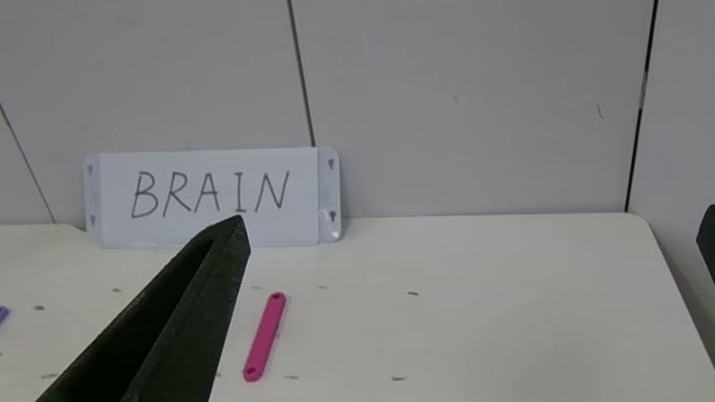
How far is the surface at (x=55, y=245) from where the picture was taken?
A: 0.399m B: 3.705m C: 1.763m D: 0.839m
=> D
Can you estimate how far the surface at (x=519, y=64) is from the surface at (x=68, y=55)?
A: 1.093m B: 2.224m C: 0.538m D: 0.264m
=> C
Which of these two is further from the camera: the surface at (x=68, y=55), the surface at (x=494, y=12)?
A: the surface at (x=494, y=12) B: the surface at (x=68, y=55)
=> B
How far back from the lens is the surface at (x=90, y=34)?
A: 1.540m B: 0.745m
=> B
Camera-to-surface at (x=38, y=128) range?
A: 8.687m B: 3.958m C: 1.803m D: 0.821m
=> D
